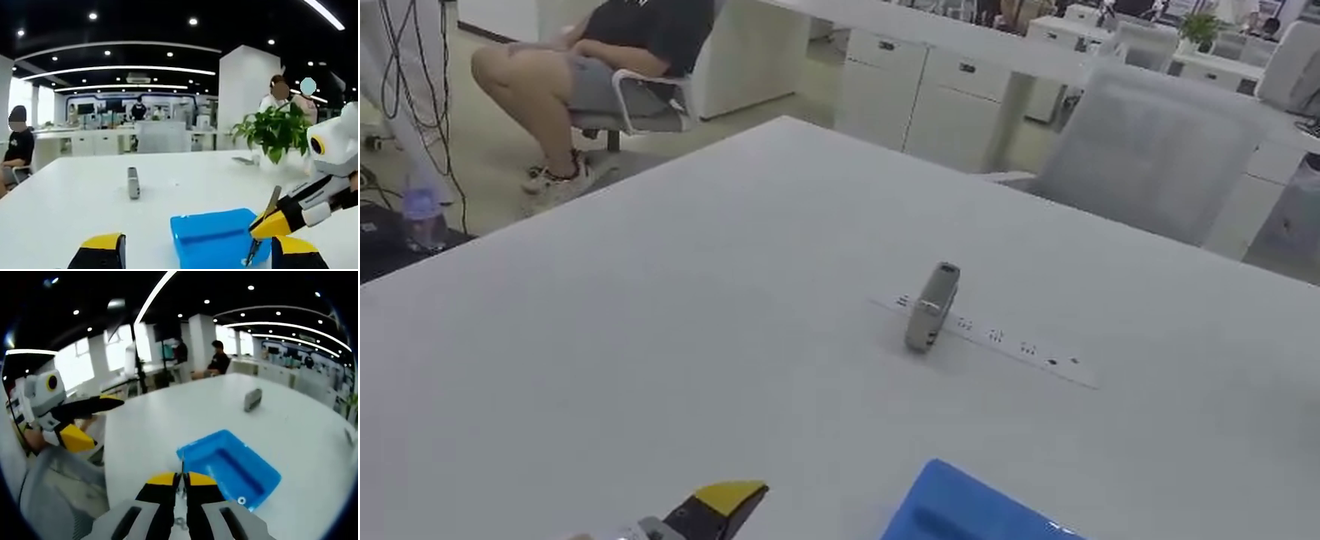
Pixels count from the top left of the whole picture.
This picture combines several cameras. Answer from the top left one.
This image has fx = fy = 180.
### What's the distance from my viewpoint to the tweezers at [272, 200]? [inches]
about 7.5 in

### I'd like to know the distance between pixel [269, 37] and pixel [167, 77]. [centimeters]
about 305.3 cm

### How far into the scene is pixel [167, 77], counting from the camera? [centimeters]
about 503.5 cm

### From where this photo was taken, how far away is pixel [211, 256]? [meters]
about 0.207 m

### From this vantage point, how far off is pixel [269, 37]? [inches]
about 105.5 in

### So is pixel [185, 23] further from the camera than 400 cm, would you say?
no

